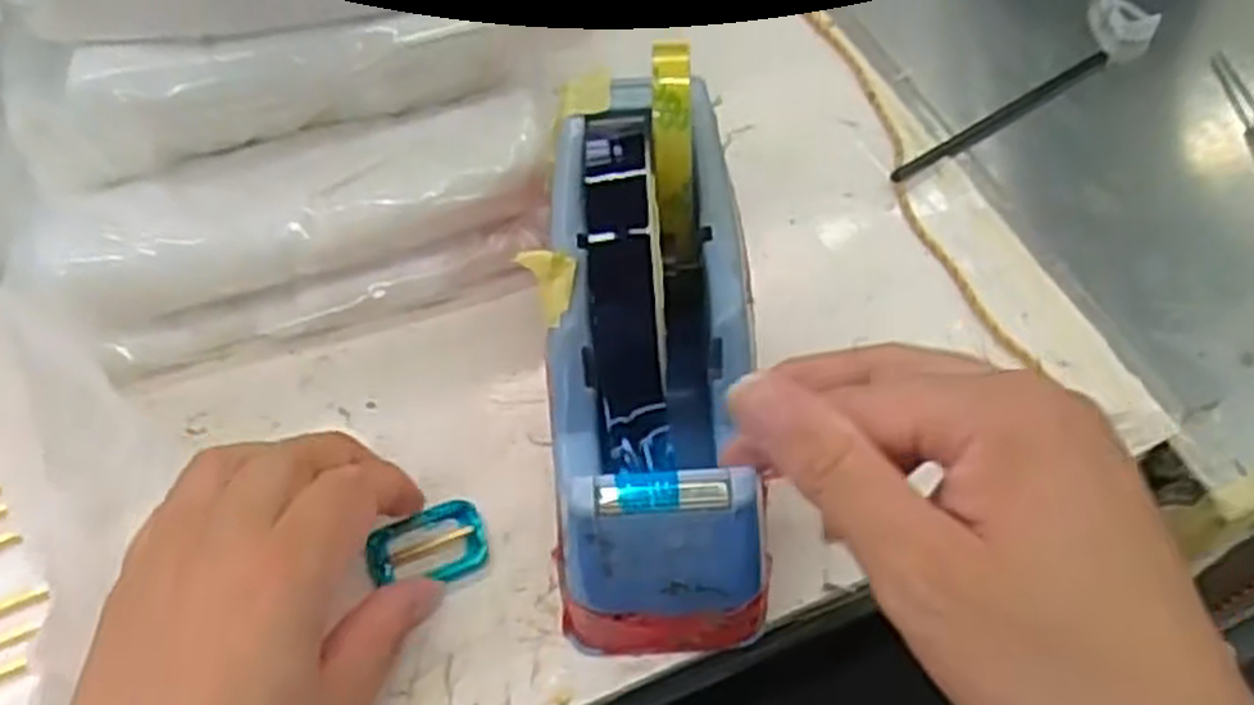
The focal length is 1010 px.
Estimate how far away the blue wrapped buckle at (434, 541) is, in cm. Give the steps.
Endpoints: (367, 569), (486, 529)
Actual size ≈ 4.8 cm
Apparent size = sqrt((486 - 367)^2 + (569 - 529)^2) = 126 px
Distance = focal length * actual size / apparent size = 1010 * 4.8 / 126 = 38.5 cm
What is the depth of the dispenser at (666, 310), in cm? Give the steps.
Endpoints: (658, 42), (700, 652)
Actual size ≈ 22.0 cm
Apparent size = sqrt((700 - 658)^2 + (652 - 42)^2) = 611 px
Distance = focal length * actual size / apparent size = 1010 * 22.0 / 611 = 36.4 cm
